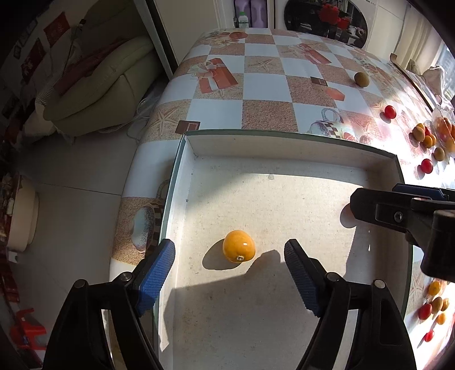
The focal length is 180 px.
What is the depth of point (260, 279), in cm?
12.5
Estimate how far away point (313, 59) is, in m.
0.22
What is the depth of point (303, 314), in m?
0.11
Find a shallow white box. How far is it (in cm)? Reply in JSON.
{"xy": [284, 145], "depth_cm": 14.1}
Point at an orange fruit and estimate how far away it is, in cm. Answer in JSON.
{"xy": [238, 246], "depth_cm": 11.5}
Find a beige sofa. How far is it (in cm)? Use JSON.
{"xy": [99, 85], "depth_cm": 54.6}
